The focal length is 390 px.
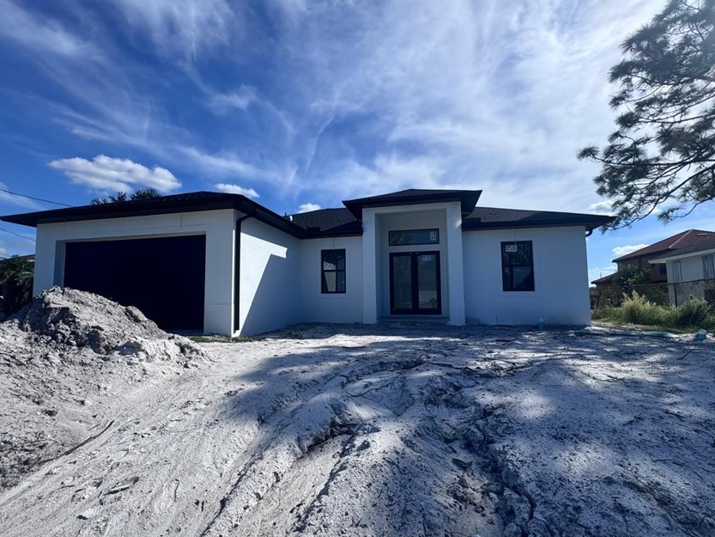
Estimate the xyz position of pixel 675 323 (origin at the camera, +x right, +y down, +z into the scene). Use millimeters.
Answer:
(8179, 1425, 10314)

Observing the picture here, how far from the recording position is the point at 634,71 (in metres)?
9.13

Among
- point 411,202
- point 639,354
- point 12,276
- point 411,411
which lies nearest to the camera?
point 411,411

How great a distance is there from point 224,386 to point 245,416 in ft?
2.76

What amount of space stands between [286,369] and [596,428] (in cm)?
312

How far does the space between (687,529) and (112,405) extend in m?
4.24

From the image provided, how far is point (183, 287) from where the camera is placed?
9.16 meters

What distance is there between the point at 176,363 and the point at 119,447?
170cm

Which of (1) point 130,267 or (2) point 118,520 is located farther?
(1) point 130,267

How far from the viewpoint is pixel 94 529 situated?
2099 mm

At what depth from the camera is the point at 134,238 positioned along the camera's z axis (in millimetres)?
9563

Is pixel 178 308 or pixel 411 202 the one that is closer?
pixel 178 308

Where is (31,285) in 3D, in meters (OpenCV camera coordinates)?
(-11.37, 0.61, 13.12)

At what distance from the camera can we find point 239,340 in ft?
25.6

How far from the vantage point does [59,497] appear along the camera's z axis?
237 cm

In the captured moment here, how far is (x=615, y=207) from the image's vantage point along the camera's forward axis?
10078 mm

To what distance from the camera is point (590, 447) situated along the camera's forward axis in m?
2.70

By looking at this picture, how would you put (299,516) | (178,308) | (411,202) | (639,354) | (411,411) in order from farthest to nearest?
(411,202) → (178,308) → (639,354) → (411,411) → (299,516)

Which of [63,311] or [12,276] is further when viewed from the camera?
[12,276]

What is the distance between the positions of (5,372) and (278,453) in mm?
2813

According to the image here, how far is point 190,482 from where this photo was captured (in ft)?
8.14

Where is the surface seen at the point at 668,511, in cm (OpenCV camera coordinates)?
(164, 129, 211)

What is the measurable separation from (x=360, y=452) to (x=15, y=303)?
16.0 metres
